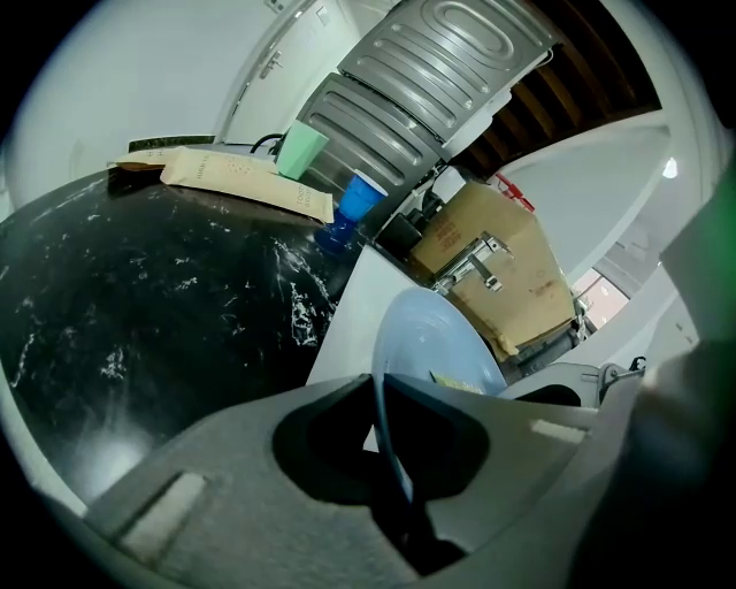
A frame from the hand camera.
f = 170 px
<question>In this picture, how far from the camera is the spot at x=528, y=277? Report lengths in centimetres.</question>
<answer>Approximately 40.4 cm.</answer>
<question>Given the spot at x=223, y=295 and the spot at x=369, y=174, return the one farther from the camera.</question>
<answer>The spot at x=369, y=174.</answer>
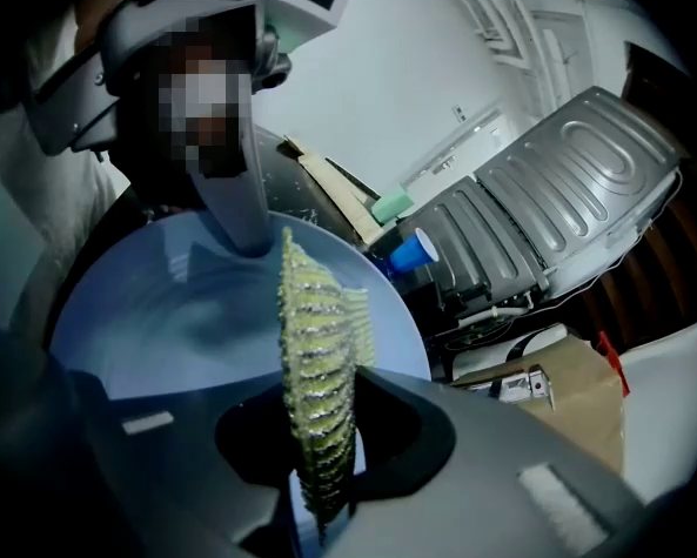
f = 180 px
<question>In this picture, how far from the camera is the spot at x=473, y=315? Report lengths in centimetres.</question>
<answer>Approximately 50.5 cm.</answer>
<question>Given the spot at x=458, y=161 and the spot at x=316, y=138, return the one farther from the camera.</question>
<answer>The spot at x=458, y=161.</answer>
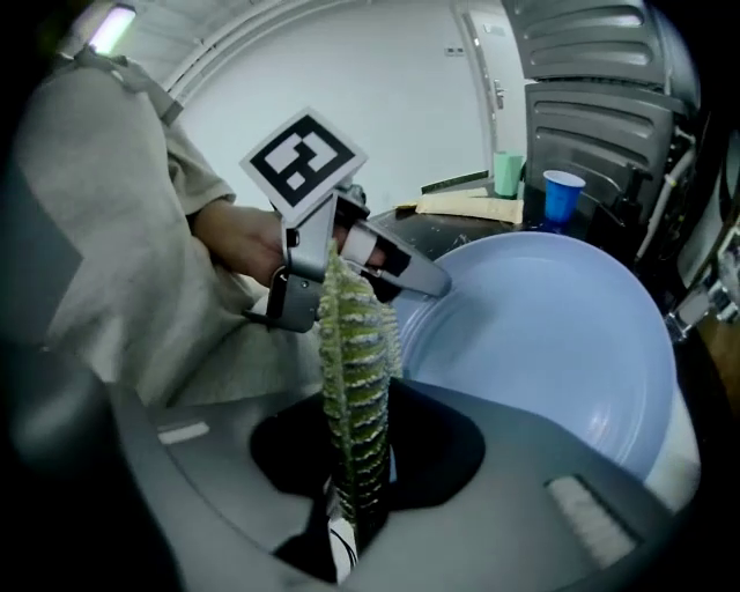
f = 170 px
<question>In this picture, how far from the camera is the spot at x=312, y=170? Report lengths in centimetres.</question>
<answer>Approximately 8.6 cm.</answer>
<question>Given the spot at x=216, y=244 and the spot at x=322, y=134, return the one farther from the camera.</question>
<answer>The spot at x=216, y=244.</answer>
